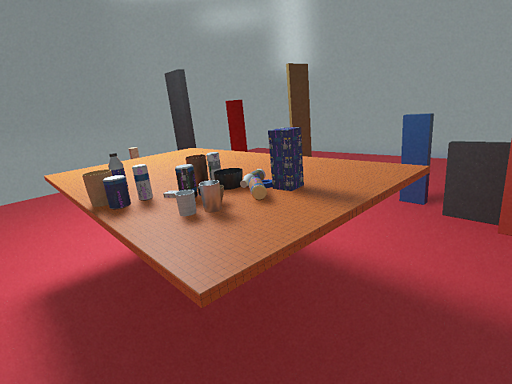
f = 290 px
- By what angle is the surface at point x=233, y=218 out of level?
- 0 degrees.
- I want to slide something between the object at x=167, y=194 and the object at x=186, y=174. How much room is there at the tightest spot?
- 0.022 m.
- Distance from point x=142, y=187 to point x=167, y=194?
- 0.097 m.
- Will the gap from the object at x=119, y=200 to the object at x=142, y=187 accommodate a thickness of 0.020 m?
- Yes.
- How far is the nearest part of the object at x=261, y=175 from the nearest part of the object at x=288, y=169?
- 0.078 m.
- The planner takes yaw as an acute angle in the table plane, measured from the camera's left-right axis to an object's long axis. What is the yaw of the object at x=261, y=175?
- 64 degrees.
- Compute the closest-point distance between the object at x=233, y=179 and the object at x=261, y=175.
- 0.012 m.
